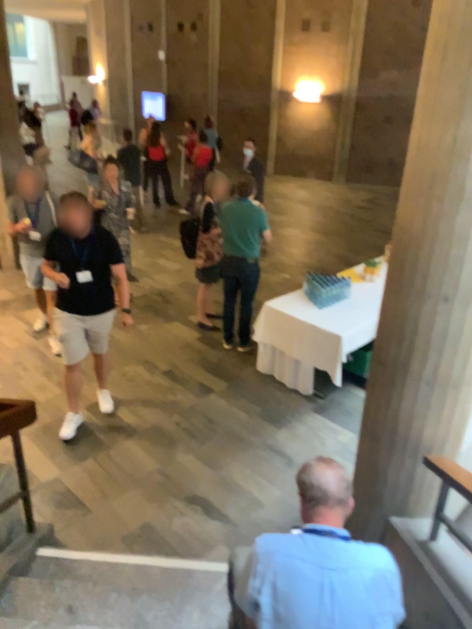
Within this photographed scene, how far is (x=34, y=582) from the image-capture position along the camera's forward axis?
8.40 feet

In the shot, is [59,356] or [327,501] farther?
[59,356]

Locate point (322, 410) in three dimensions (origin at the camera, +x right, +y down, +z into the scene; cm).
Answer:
(75, 88, 442)

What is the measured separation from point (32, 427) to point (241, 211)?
2593mm

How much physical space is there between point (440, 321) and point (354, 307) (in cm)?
238

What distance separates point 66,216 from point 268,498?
2482 mm

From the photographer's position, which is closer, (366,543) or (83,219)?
(366,543)

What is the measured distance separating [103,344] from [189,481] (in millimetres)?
1364

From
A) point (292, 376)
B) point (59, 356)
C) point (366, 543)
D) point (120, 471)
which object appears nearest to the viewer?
point (366, 543)

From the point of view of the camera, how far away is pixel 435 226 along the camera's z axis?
2154 millimetres

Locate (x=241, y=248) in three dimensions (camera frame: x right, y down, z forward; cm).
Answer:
(6, -57, 492)

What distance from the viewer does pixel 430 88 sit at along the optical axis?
200cm

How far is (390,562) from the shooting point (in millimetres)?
1798

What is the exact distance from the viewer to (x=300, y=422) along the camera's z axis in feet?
13.9

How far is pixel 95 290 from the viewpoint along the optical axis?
3881mm

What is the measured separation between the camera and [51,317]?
394cm

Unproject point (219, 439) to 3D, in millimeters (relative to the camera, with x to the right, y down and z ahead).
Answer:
(-126, 1027, 3988)

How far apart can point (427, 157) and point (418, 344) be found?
841mm

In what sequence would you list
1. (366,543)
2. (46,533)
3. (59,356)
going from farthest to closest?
(59,356)
(46,533)
(366,543)

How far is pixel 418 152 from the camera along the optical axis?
2.10 metres

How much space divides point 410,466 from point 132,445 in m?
2.09

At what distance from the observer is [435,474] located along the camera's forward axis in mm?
2271

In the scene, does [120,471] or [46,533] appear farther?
[120,471]
